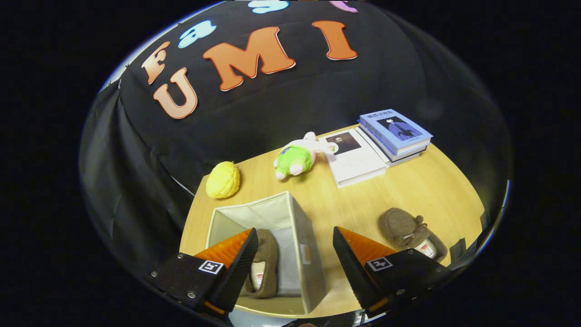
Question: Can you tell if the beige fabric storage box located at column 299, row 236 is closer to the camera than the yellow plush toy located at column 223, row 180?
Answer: Yes

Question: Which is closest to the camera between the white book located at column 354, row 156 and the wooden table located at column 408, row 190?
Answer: The wooden table is nearer the lens.

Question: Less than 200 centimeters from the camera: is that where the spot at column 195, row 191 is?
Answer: Yes

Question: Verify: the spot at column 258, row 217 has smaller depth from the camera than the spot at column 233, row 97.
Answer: Yes

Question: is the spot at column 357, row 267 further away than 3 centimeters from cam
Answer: Yes

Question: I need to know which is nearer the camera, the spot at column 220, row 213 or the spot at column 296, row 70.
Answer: That's the spot at column 220, row 213.

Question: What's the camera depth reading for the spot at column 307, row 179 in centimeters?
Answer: Close to 50.4 centimeters.

